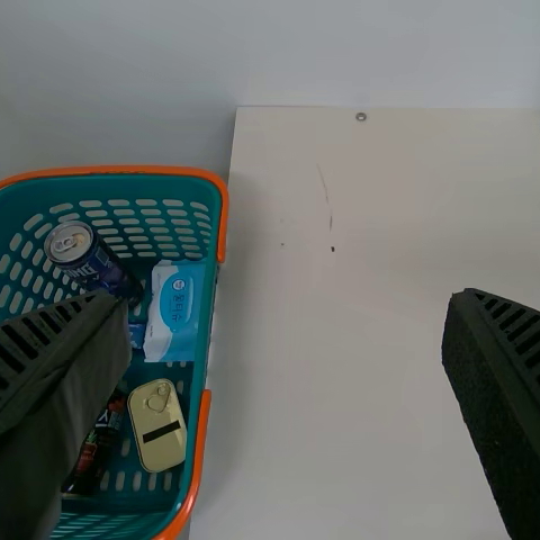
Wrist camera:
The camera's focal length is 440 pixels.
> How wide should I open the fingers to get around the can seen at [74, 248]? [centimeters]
Maybe 5.1 cm.
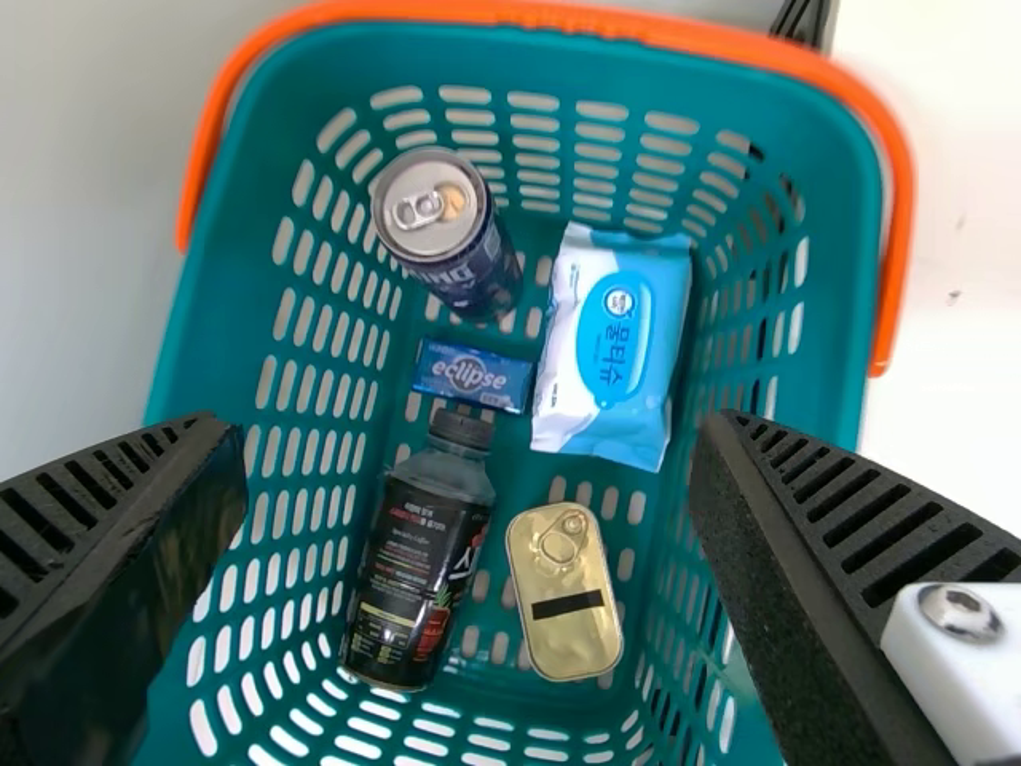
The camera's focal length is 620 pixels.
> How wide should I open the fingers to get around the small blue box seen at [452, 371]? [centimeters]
Maybe 3.5 cm.
